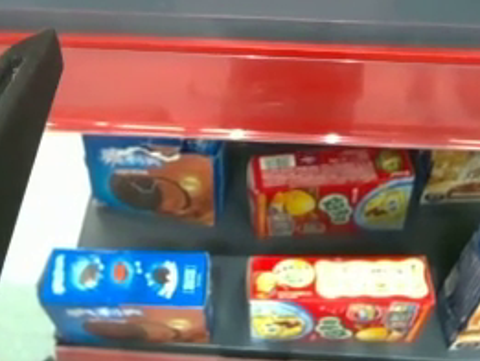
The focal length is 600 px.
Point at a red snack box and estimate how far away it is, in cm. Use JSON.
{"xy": [322, 297], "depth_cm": 47.7}
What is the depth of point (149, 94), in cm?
23.5
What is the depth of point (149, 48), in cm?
22.6
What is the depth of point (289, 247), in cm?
58.1
